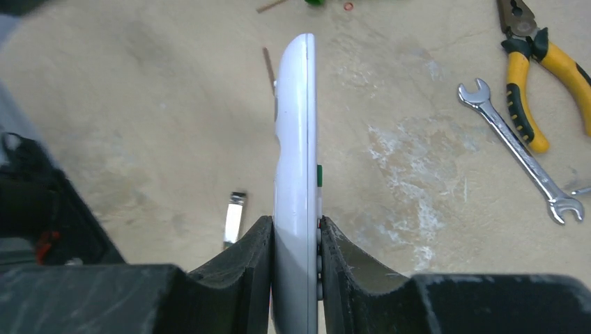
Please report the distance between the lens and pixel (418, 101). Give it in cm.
Pixel (418, 101) appears at a camera distance of 26.9 cm.
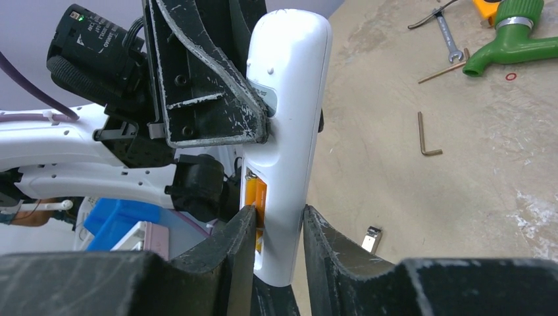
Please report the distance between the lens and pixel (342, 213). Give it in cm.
Pixel (342, 213) appears at a camera distance of 37.2 cm.
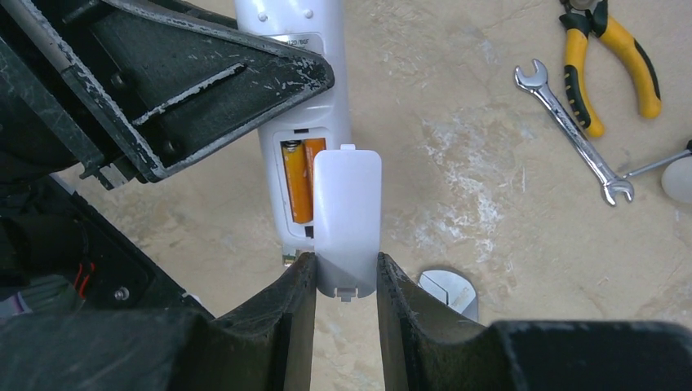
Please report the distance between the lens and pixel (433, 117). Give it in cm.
Pixel (433, 117) appears at a camera distance of 30.1 cm.
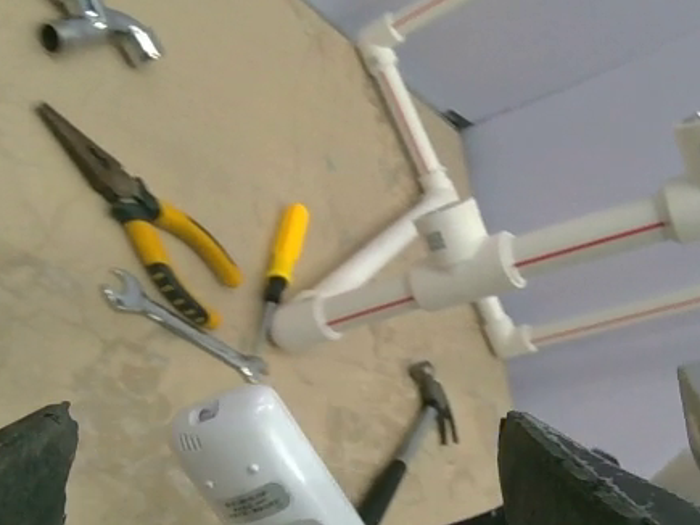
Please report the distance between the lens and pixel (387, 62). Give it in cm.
Pixel (387, 62) appears at a camera distance of 76.4 cm.
